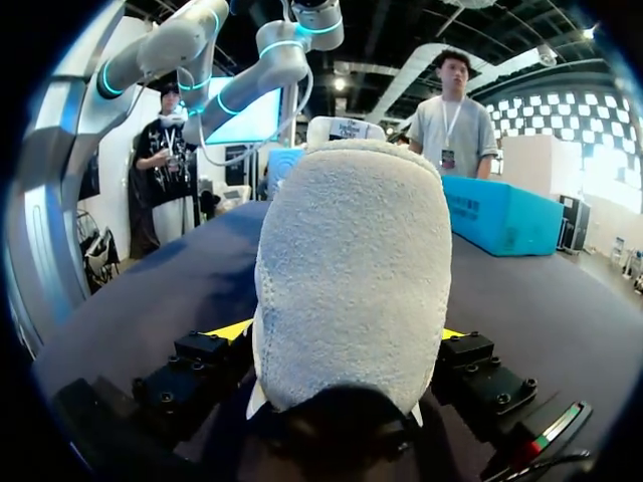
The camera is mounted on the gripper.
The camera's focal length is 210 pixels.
- What's the as-the-crow-flies distance from the spot at pixel (218,302) to the spot at pixel (184,276)? In millimeters, please.
- The distance is about 87 mm.
- which one is more distant the spot at pixel (222,176) or the spot at pixel (224,135)
- Farther: the spot at pixel (222,176)
- Quick one: depth of the spot at pixel (218,302)? In millimeters, please.
- 179 mm, roughly.
